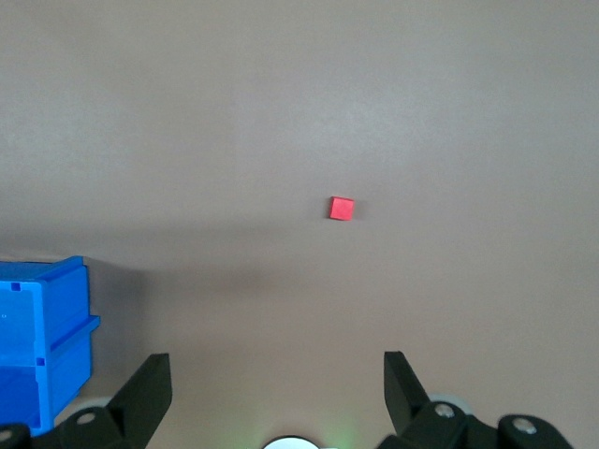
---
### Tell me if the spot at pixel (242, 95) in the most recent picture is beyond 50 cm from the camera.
yes

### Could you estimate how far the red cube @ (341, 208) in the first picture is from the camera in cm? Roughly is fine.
62

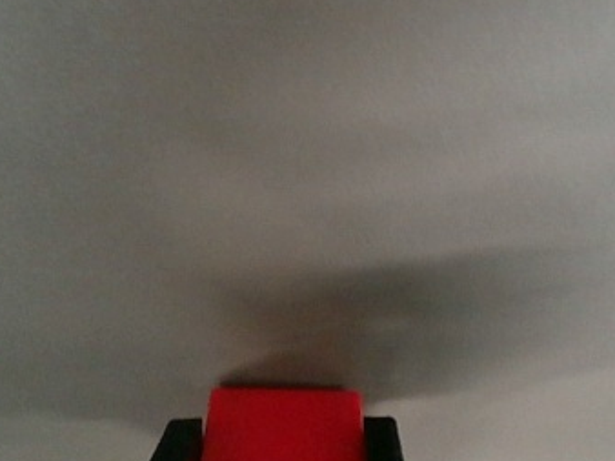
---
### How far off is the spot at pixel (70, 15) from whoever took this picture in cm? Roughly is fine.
11

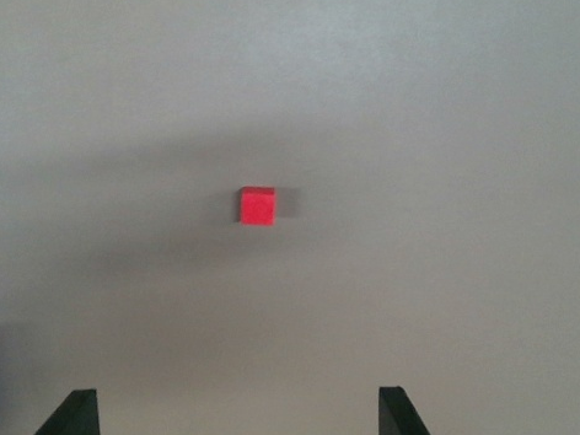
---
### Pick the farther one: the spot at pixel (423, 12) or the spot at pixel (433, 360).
spot at pixel (433, 360)

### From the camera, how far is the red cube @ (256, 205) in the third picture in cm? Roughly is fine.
51

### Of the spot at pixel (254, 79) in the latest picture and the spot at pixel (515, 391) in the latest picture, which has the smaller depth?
spot at pixel (254, 79) in the latest picture

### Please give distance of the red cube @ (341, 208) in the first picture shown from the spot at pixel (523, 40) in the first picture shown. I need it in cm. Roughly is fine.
41

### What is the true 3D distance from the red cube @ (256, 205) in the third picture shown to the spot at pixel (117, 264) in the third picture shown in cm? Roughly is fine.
19

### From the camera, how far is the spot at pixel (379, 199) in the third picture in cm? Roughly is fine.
54

